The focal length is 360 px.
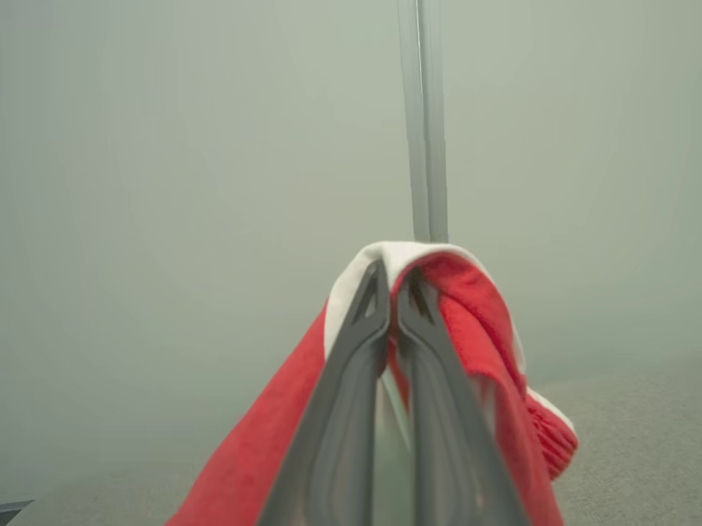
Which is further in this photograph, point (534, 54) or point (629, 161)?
point (629, 161)

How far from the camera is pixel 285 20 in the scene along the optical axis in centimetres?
56.9

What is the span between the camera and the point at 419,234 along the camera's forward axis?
0.670 m

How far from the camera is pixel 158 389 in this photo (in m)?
0.724

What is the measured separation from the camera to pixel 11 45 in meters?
0.550

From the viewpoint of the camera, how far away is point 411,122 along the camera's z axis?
0.625m

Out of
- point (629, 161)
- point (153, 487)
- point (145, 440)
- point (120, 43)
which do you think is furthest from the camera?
point (145, 440)

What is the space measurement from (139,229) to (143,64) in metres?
0.266

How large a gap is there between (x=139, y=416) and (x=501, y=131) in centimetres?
89.5

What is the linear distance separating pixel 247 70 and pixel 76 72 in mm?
262

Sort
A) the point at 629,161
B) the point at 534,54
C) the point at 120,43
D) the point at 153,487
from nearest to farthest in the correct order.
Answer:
1. the point at 153,487
2. the point at 120,43
3. the point at 534,54
4. the point at 629,161

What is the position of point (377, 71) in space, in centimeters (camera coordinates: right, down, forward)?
(4.6, -32.8, 59.8)

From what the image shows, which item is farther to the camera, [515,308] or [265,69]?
[515,308]

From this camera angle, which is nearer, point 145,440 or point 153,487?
point 153,487

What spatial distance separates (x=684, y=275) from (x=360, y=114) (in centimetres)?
83.1

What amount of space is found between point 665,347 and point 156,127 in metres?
1.191

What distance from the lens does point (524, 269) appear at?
2.395ft

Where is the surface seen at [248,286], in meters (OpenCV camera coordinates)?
(-0.188, 0.042, 0.682)

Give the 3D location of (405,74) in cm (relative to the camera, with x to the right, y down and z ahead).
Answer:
(9.5, -33.0, 60.6)

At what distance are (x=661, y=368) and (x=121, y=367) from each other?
90.6cm

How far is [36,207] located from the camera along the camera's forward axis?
617 millimetres

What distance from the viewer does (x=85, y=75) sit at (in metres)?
0.569

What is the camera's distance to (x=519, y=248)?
2.347 feet
